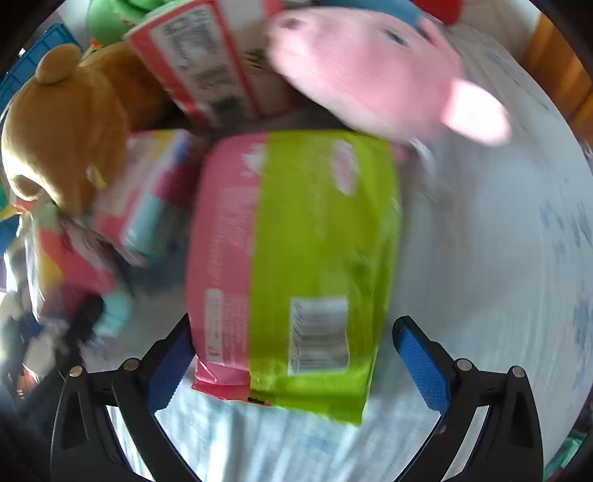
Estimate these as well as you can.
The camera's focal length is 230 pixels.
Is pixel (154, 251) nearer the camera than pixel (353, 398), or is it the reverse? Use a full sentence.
Of pixel (154, 251) and pixel (353, 398), nearest the camera position is pixel (353, 398).

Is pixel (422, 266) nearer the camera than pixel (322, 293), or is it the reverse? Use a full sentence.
Of pixel (422, 266) and pixel (322, 293), nearest the camera position is pixel (322, 293).

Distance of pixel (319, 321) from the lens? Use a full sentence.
The estimated depth of pixel (319, 321) from the camera is 9.9 cm.

